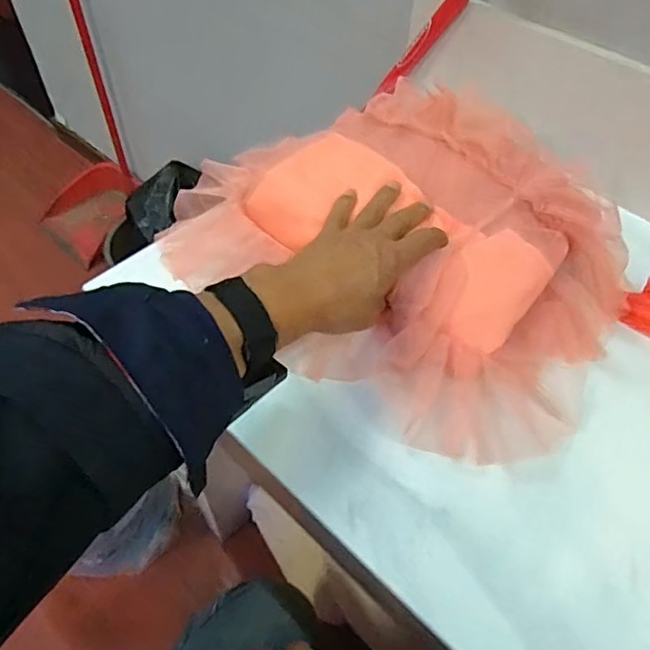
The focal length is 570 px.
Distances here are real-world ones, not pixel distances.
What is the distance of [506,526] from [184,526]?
2.701ft

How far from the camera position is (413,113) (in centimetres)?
59.6

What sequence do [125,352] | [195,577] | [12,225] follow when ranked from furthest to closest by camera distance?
[12,225] → [195,577] → [125,352]

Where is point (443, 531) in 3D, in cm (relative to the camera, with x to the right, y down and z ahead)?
(8.9, 15.4, 42.2)

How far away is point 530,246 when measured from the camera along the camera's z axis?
1.648ft

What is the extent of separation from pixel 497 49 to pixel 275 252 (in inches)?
13.74

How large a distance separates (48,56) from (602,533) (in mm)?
1877

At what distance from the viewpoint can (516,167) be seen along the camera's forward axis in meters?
0.544

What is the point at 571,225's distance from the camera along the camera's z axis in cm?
52.0

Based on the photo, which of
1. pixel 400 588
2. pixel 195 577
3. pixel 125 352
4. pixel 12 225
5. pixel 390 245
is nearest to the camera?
pixel 125 352

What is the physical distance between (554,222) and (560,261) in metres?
0.038

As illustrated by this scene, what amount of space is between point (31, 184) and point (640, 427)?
5.301ft

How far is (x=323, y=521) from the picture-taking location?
424 millimetres

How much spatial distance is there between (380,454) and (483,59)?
46.8cm

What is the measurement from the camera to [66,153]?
1856 millimetres

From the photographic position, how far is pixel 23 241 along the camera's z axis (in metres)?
1.557

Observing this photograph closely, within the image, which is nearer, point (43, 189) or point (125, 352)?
point (125, 352)

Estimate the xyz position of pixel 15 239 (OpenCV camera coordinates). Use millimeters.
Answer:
(-844, -234, 1543)

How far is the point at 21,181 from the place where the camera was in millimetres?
1561

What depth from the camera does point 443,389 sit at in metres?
0.464

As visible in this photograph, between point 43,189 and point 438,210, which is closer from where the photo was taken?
point 438,210

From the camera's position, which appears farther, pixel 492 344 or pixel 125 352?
pixel 492 344

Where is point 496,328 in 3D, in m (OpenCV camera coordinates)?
(0.147, 0.003, 0.487)
